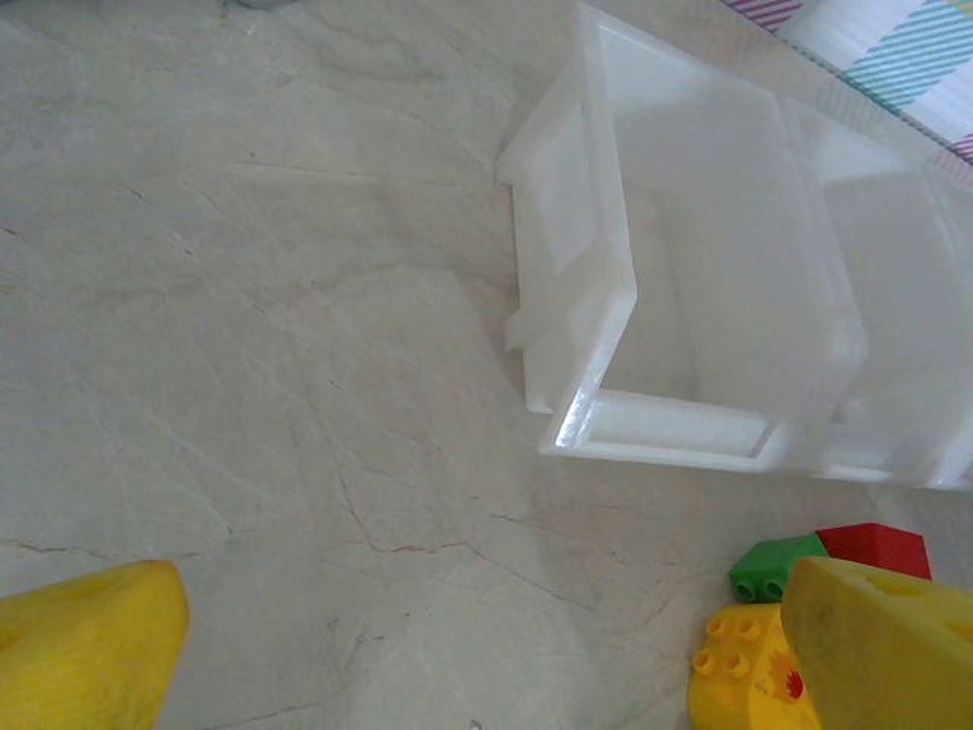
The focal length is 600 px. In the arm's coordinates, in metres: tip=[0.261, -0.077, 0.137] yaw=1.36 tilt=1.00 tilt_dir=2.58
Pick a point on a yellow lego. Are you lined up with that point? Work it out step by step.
Yellow lego: pixel (745, 685)
Spot straight below the gripper: (306, 628)
Offset right in the picture ~ 0.158 m
Offset up in the picture ~ -0.019 m
Picture right, in the arm's axes = (cos(yaw), sin(yaw)) = (cos(1.36), sin(1.36)) = (0.209, 0.978)
Picture up, in the arm's axes = (-sin(yaw), cos(yaw)) = (-0.978, 0.209)
Move = offset right * picture right + offset up * picture up = 0.158 * (0.209, 0.978) + (-0.019) * (-0.978, 0.209) = (0.052, 0.151) m
New position = tip + move = (0.261, -0.077) + (0.052, 0.151) = (0.313, 0.074) m
Length of the move = sqrt(0.052**2 + 0.151**2) = 0.160 m
Lined up (within 0.02 m)? 0.160 >= 0.02, so no
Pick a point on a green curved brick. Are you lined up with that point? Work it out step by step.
Green curved brick: pixel (762, 574)
Spot straight below the gripper: (306, 628)
Offset right in the picture ~ 0.189 m
Offset up in the picture ~ 0.022 m
Picture right, in the arm's axes = (cos(yaw), sin(yaw)) = (cos(1.36), sin(1.36)) = (0.209, 0.978)
Picture up, in the arm's axes = (-sin(yaw), cos(yaw)) = (-0.978, 0.209)
Move = offset right * picture right + offset up * picture up = 0.189 * (0.209, 0.978) + 0.022 * (-0.978, 0.209) = (0.018, 0.189) m
New position = tip + move = (0.261, -0.077) + (0.018, 0.189) = (0.279, 0.112) m
Length of the move = sqrt(0.018**2 + 0.189**2) = 0.190 m
Lined up (within 0.02 m)? 0.190 >= 0.02, so no
